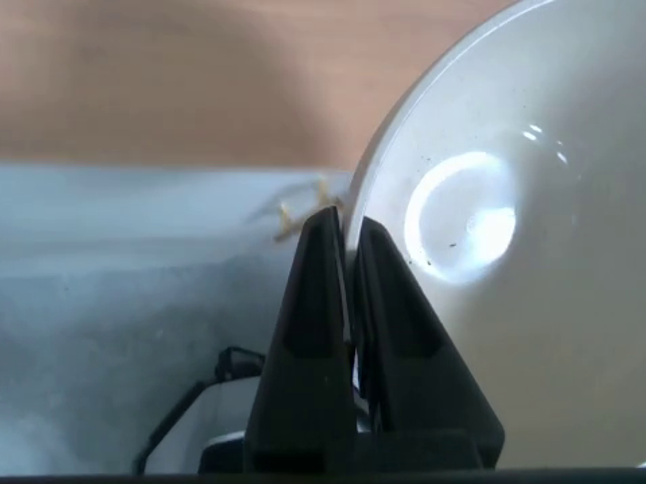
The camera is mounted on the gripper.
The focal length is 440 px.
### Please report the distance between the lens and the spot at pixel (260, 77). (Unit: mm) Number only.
252

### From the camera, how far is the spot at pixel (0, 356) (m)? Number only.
0.800

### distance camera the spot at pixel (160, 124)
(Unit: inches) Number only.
8.6

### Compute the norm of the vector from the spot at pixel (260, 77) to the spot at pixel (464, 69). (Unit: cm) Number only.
15.0

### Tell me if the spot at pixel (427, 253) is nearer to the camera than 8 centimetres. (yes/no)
No

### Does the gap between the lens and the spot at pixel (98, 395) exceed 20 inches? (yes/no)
Yes

